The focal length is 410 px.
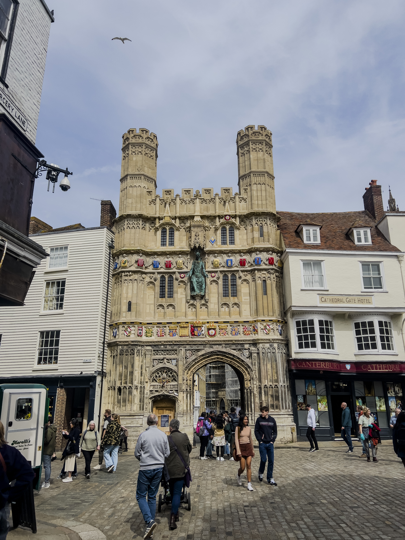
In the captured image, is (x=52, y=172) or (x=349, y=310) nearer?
(x=52, y=172)

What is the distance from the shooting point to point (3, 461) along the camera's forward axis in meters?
4.77

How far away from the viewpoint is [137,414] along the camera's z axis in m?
23.4

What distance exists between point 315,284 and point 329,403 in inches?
274

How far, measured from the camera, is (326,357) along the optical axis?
23.5m

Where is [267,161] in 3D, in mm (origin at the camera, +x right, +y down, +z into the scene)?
(4438, -7445, 28141)

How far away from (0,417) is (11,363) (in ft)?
51.7

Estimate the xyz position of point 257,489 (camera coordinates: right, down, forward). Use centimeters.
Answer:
(145, 580, 1085)

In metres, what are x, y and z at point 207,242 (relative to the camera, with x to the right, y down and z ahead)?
(0.35, -1.82, 26.81)

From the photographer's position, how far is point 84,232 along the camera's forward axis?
2667cm

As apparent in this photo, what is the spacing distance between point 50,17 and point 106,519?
539 inches

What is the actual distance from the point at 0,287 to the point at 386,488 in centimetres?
1092

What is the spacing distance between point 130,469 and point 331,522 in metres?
9.10

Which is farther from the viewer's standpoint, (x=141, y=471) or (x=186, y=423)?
(x=186, y=423)

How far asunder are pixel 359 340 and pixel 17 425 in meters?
19.6

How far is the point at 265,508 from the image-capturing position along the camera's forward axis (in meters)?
9.09

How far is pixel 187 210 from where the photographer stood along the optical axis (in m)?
27.6

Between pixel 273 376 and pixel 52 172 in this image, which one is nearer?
pixel 52 172

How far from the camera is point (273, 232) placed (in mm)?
26812

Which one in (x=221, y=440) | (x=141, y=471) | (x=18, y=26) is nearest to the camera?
(x=141, y=471)

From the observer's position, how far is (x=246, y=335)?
81.3 ft

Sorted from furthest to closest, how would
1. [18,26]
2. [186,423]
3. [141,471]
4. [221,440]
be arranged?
[186,423]
[221,440]
[18,26]
[141,471]

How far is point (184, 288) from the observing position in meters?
26.0
